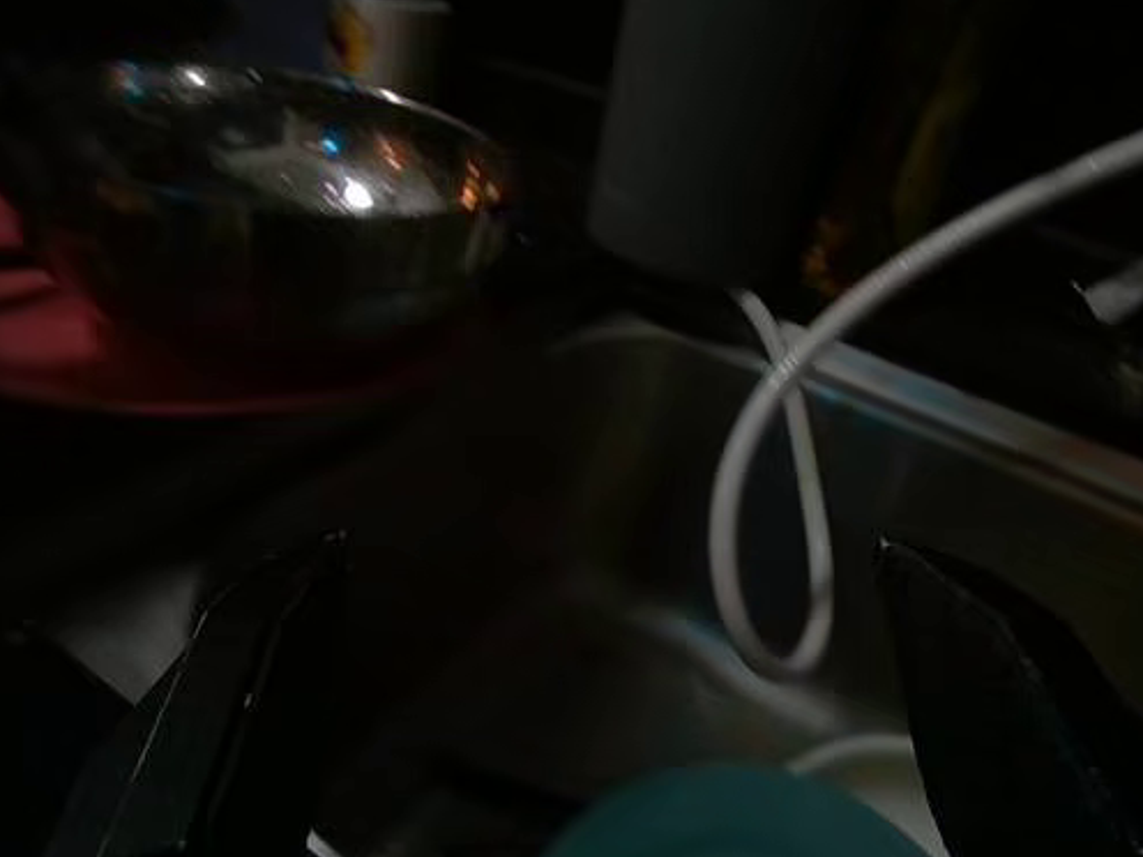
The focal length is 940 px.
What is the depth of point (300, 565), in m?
0.091
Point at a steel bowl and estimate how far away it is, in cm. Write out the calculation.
Location: (379, 229)
Endpoints: (35, 192), (503, 236)
Apparent size = √((503 - 35)² + (236 - 192)²) = 470 px
Actual size ≈ 13.2 cm
Distance = focal length × actual size / apparent size = 940 × 13.2 / 470 = 26.4 cm
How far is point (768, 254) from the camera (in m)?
0.480
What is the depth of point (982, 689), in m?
0.085
